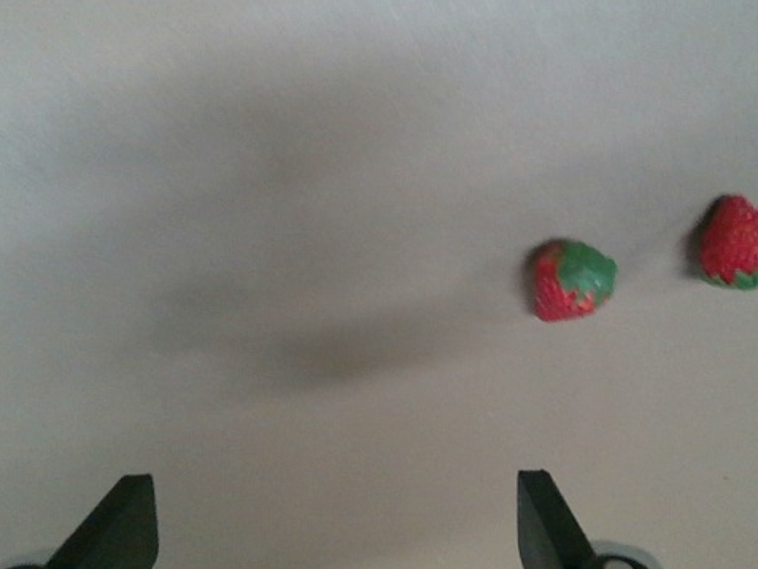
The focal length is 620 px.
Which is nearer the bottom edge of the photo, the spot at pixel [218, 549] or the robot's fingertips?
the spot at pixel [218, 549]

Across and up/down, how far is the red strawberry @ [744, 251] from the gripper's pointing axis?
15.4 cm right / 5.2 cm up

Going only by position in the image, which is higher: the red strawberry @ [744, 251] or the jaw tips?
the red strawberry @ [744, 251]

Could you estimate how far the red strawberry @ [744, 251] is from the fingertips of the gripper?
18.1 cm

